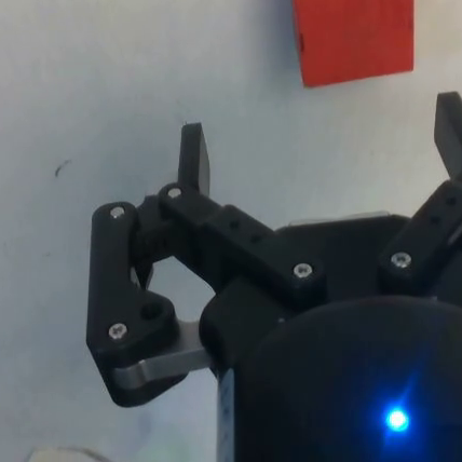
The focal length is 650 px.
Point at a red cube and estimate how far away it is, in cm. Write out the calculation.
Pixel: (352, 11)
Opposite edges: (295, 16), (414, 1)
Span in pixels = √((414 - 295)² + (16 - 1)²) = 120 px
Actual span ≈ 4.8 cm
Depth = focal length · actual span / span in pixels = 650 · 4.8 / 120 = 26.0 cm
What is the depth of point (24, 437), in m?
0.546
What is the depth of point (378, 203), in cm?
40.0
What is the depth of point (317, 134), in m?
0.371
